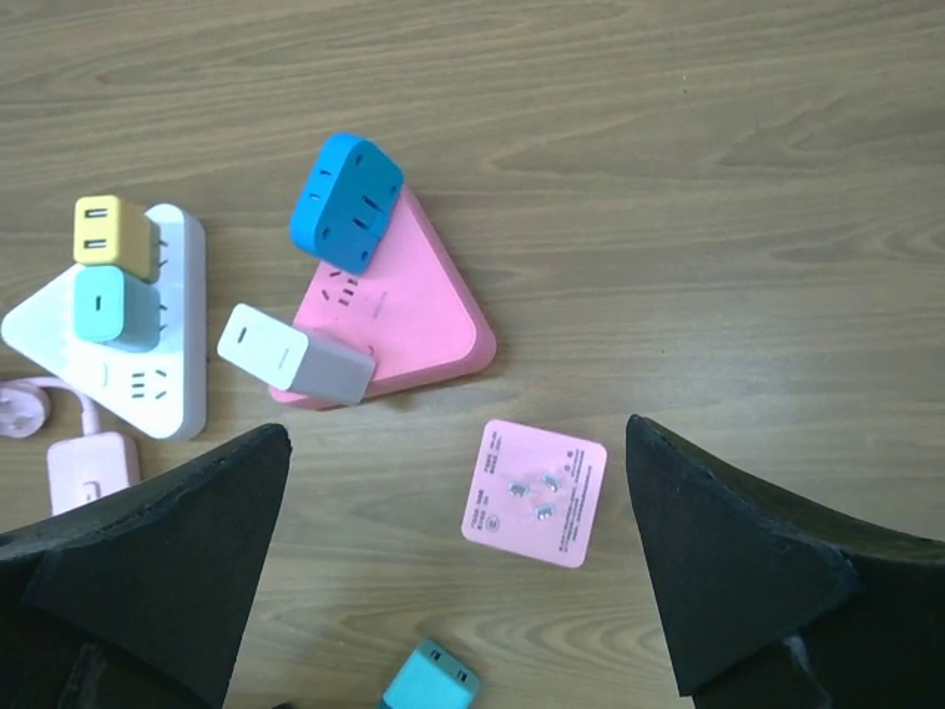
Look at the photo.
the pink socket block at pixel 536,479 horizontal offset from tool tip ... 3.4 cm right
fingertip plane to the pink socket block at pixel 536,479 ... 5.2 cm
